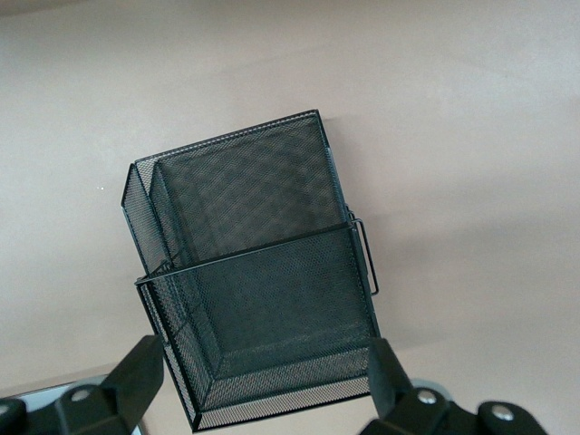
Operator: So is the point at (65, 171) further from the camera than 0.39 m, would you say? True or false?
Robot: True.
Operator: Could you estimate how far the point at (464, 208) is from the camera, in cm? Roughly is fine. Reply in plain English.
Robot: The camera is separated from the point at (464, 208) by 51 cm.
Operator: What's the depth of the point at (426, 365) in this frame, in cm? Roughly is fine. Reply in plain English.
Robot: The point at (426, 365) has a depth from the camera of 56 cm.
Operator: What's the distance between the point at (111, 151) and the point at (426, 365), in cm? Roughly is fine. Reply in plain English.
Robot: The point at (426, 365) lies at a distance from the point at (111, 151) of about 59 cm.
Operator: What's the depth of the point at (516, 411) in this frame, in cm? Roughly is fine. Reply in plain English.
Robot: The distance from the camera to the point at (516, 411) is 9 cm.
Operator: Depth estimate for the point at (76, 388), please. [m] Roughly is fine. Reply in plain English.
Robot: From where the picture was taken, the point at (76, 388) is about 0.11 m away.
